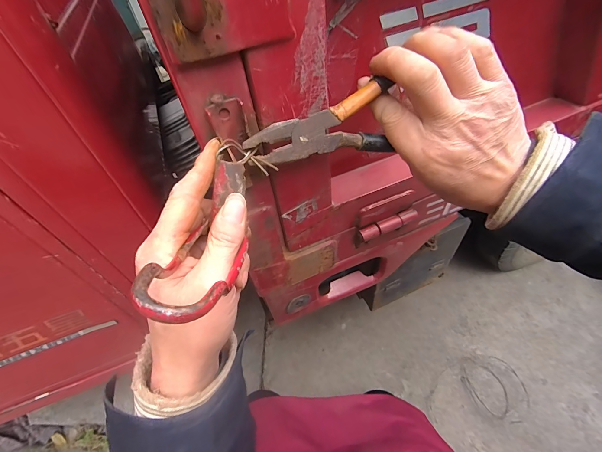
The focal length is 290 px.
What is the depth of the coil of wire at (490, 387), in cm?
84.3
